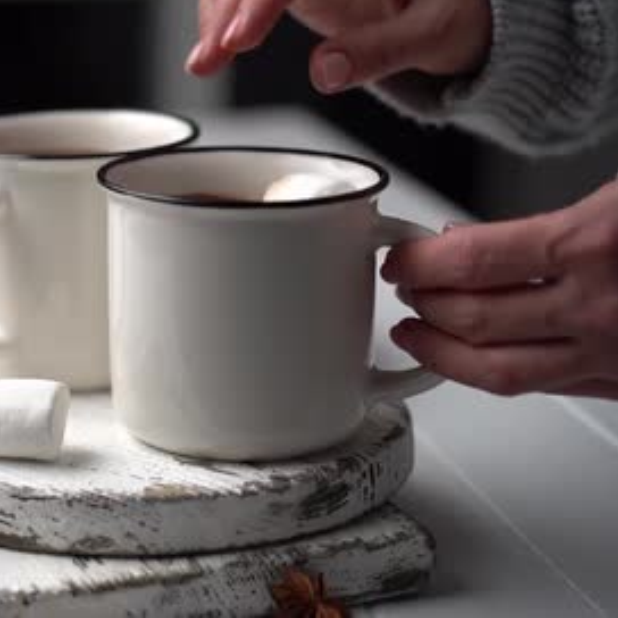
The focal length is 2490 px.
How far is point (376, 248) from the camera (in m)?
0.73
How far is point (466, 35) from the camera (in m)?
0.86
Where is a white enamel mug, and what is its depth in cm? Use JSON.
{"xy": [244, 303], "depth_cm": 70.9}
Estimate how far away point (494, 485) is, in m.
0.81
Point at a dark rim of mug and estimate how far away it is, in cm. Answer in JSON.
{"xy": [241, 205], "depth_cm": 70.0}
